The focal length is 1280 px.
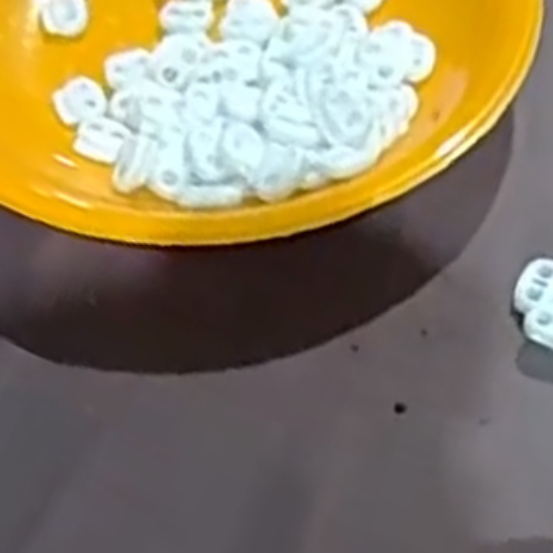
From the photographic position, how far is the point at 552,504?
0.397m

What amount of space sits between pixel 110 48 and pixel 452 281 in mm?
175

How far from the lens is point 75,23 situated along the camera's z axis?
1.716 feet

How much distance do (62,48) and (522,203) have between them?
0.193 meters

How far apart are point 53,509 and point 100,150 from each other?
0.141 meters

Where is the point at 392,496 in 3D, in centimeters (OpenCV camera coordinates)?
(3.6, 6.9, 40.2)

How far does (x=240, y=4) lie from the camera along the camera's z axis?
52.4 centimetres

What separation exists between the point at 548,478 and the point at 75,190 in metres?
0.192

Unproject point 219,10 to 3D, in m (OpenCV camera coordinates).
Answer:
(-0.023, -0.107, 0.521)

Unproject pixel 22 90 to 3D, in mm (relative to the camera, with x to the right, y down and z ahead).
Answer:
(-98, -72, 497)

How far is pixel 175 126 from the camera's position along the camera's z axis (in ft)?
1.534

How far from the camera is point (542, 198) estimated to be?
0.468 metres

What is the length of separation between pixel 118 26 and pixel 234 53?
0.059 meters

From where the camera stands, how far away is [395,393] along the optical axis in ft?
1.383

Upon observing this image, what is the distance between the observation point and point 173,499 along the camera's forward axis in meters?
0.400

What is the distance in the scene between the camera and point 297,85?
46.7 cm

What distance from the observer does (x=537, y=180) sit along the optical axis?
47.5cm

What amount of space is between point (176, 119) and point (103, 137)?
0.097 feet
